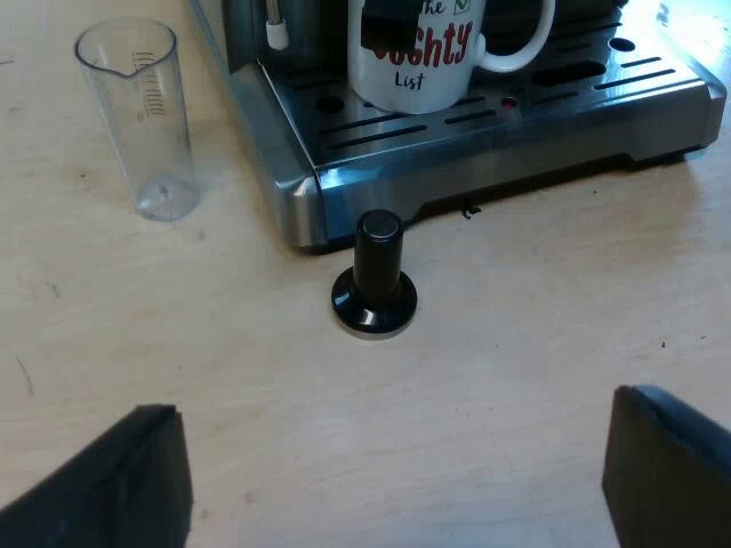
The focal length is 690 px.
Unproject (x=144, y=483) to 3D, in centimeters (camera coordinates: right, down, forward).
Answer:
(-3.3, 2.7, 9.9)

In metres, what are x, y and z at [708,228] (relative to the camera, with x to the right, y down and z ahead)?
(0.222, -0.042, 0.464)

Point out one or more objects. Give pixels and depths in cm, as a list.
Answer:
- espresso machine (299,194): 39.1 cm

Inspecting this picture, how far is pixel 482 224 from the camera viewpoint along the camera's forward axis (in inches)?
17.89

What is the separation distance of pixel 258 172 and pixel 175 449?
0.335m

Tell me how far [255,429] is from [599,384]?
0.187 m

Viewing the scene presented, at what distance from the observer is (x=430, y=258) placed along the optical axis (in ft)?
1.420

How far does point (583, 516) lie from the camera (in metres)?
0.334

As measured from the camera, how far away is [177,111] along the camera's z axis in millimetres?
390

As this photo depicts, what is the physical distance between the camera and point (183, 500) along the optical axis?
11.7 centimetres

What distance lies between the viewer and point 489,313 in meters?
0.409

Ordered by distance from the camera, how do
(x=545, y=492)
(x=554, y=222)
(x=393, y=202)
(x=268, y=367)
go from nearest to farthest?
(x=545, y=492)
(x=268, y=367)
(x=393, y=202)
(x=554, y=222)

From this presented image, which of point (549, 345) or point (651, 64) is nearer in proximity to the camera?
point (549, 345)

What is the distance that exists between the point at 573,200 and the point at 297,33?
8.38 inches

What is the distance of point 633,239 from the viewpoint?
0.454 m

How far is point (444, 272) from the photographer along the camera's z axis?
42.7 cm

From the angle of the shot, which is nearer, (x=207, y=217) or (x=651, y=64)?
(x=207, y=217)

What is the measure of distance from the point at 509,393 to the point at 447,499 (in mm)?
71
